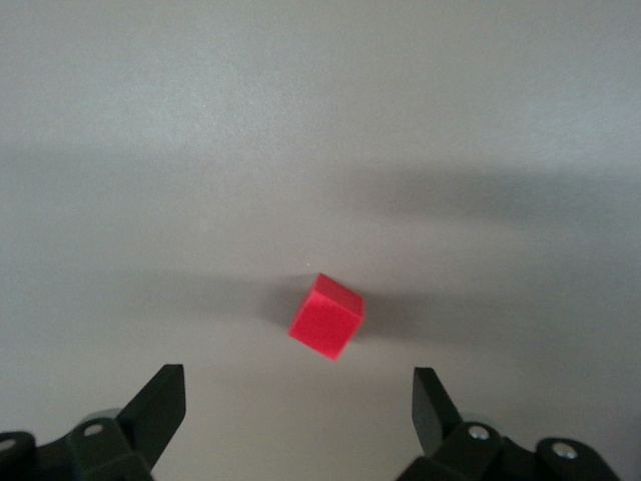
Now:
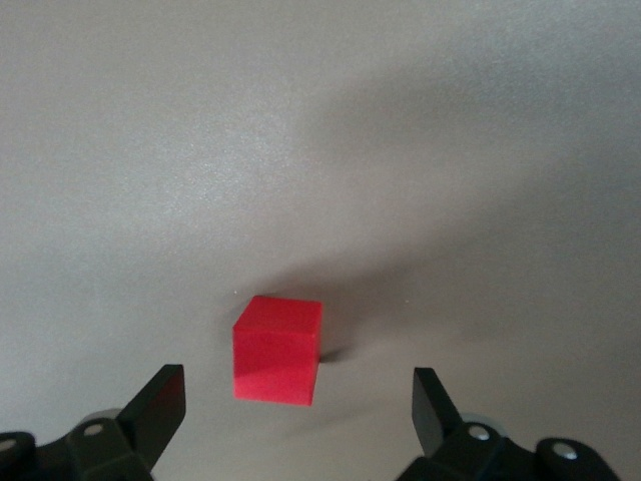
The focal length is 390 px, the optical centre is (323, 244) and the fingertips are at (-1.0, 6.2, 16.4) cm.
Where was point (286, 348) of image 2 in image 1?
[339, 318]
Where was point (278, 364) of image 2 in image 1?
[330, 326]
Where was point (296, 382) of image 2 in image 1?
[336, 343]
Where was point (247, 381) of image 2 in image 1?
[301, 328]
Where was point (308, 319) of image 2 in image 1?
[355, 306]
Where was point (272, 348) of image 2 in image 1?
[331, 314]
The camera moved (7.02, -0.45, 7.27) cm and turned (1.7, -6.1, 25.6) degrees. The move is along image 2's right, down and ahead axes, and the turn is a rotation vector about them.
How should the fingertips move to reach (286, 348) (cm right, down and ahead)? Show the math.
In image 1: (339, 318)
Lens distortion: small
Corrected for the turn = (339, 318) rotated by (-1.7, 6.1, -25.6) degrees = (414, 307)
Shift in x = 414 - 286 = 128 px
Pixels from centre = 414 - 323 = 91 px
Depth = (focal length * move right - pixels from centre * move ahead) / shift = (390 * 7.02 - 91 * 7.27) / 128 = (2737.8 - 661.57) / 128 = 2076.23 / 128 = 16.2 cm
Right of the camera = (x - centre x) * depth / focal length = (286 - 323) * 16.2 / 390 = -1.5 cm
Down from the camera = (y - centre y) * depth / focal length = (348 - 244) * 16.2 / 390 = 4.3 cm
From the fingertips = (right, down, depth) - fingertips = (-1.5, 4.3, 16.2) - (-1.0, 6.2, 16.4) = (-0.5, -1.9, -0.2) cm
Would the fingertips close on that exact spot? no
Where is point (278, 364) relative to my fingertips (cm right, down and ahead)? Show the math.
In image 1: (330, 326)
Lens distortion: small
Corrected for the turn = (330, 326) rotated by (-1.7, 6.1, -25.6) degrees = (409, 318)
Shift in x = 409 - 278 = 131 px
Pixels from centre = 409 - 323 = 86 px
Depth = (focal length * move right - pixels from centre * move ahead) / shift = (390 * 7.02 - 86 * 7.27) / 131 = (2737.8 - 625.22) / 131 = 2112.58 / 131 = 16.1 cm
Right of the camera = (x - centre x) * depth / focal length = (278 - 323) * 16.1 / 390 = -1.9 cm
Down from the camera = (y - centre y) * depth / focal length = (364 - 244) * 16.1 / 390 = 5.0 cm
From the fingertips = (right, down, depth) - fingertips = (-1.9, 5.0, 16.1) - (-1.0, 6.2, 16.4) = (-0.9, -1.2, -0.3) cm
Would the fingertips close on that exact spot? maybe
